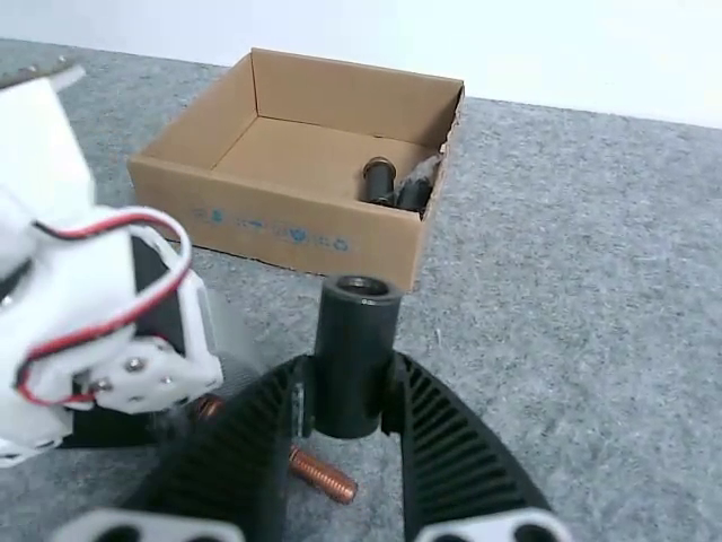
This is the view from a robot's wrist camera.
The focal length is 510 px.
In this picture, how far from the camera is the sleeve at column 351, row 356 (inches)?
Depth: 4.9 inches.
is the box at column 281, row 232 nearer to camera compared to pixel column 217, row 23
Yes
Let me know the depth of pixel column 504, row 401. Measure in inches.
Somewhere near 8.7 inches.
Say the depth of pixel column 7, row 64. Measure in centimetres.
44.1 centimetres from the camera.
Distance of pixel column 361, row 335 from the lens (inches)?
About 4.8 inches from the camera.
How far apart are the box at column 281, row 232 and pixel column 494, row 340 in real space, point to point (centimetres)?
Close to 11.8 centimetres.
